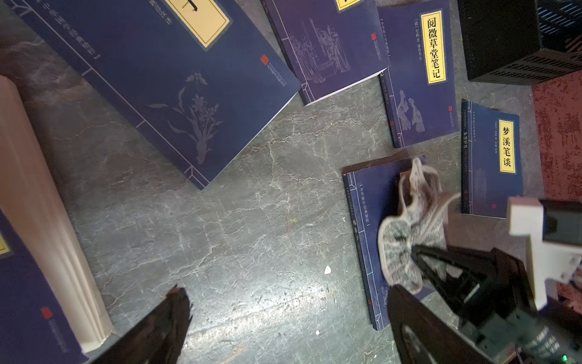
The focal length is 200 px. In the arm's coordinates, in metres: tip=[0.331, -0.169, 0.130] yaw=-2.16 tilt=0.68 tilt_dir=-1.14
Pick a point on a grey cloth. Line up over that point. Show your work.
Grey cloth: pixel (417, 228)
Where the gripper would land: (242, 246)
Error right in the image ≈ 0.200 m
Error up in the image ≈ 0.011 m
Image right, in the arm's axes = (cos(yaw), sin(yaw)) = (cos(-2.16), sin(-2.16)) = (-0.556, -0.831)
Image up, in the arm's axes = (-sin(yaw), cos(yaw)) = (0.831, -0.556)
Move = error right · image right + error up · image up = 0.200 · (-0.556, -0.831) + 0.011 · (0.831, -0.556) = (-0.102, -0.172) m
New position = tip + move = (0.331, -0.169) + (-0.102, -0.172) = (0.229, -0.341) m
Length of the move = √((-0.102)² + (-0.172)²) = 0.200 m
Lined up before moving (within 0.02 m)? 0.200 ≥ 0.02, so no
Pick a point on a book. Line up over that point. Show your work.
Book: pixel (180, 62)
Where the gripper would land: (242, 246)
Error right in the image ≈ -0.060 m
Error up in the image ≈ 0.154 m
Image right, in the arm's axes = (cos(yaw), sin(yaw)) = (cos(-2.16), sin(-2.16)) = (-0.556, -0.831)
Image up, in the arm's axes = (-sin(yaw), cos(yaw)) = (0.831, -0.556)
Move = error right · image right + error up · image up = -0.060 · (-0.556, -0.831) + 0.154 · (0.831, -0.556) = (0.161, -0.036) m
New position = tip + move = (0.331, -0.169) + (0.161, -0.036) = (0.492, -0.205) m
Length of the move = √(0.161² + (-0.036)²) = 0.165 m
Lined up before moving (within 0.02 m)? 0.165 ≥ 0.02, so no
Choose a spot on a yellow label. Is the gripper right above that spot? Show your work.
Yellow label: pixel (201, 14)
Where the gripper would land: (242, 246)
Error right in the image ≈ -0.044 m
Error up in the image ≈ 0.190 m
Image right, in the arm's axes = (cos(yaw), sin(yaw)) = (cos(-2.16), sin(-2.16)) = (-0.556, -0.831)
Image up, in the arm's axes = (-sin(yaw), cos(yaw)) = (0.831, -0.556)
Move = error right · image right + error up · image up = -0.044 · (-0.556, -0.831) + 0.190 · (0.831, -0.556) = (0.182, -0.069) m
New position = tip + move = (0.331, -0.169) + (0.182, -0.069) = (0.513, -0.238) m
Length of the move = √(0.182² + (-0.069)²) = 0.195 m
Lined up (within 0.02 m)? 0.195 ≥ 0.02, so no
